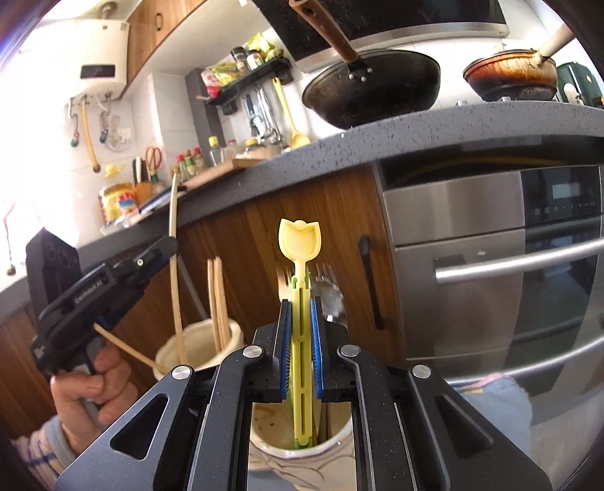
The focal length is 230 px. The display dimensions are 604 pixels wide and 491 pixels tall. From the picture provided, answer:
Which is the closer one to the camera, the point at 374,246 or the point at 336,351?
the point at 336,351

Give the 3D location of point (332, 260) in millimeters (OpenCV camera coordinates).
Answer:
(44, 16, 345)

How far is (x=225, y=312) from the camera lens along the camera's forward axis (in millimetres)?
182

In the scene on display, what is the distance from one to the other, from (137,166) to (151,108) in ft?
0.996

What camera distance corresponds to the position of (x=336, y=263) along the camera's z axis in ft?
1.129

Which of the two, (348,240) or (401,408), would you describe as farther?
(348,240)

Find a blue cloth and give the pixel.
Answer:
(498, 400)

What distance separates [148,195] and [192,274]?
51.2 centimetres

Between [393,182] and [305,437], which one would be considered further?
[393,182]

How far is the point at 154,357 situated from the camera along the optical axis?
407 millimetres

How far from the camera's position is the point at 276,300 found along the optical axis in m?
0.423

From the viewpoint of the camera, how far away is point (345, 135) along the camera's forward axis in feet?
0.802

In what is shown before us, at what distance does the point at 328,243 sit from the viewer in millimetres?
337

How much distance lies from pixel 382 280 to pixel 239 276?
0.877 feet

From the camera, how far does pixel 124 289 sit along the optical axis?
0.180 metres

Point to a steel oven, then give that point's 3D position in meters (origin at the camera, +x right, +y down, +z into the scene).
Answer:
(491,272), at (0.222, 0.027, 0.207)

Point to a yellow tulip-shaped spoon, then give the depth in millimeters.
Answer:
(300, 242), 129 millimeters

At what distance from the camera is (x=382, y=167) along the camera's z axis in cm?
28.1

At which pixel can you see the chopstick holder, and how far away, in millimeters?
(204, 340), 189 millimeters

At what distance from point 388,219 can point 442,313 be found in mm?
169

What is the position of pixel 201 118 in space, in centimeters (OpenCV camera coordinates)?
(-48.7, -62.7, 91.0)
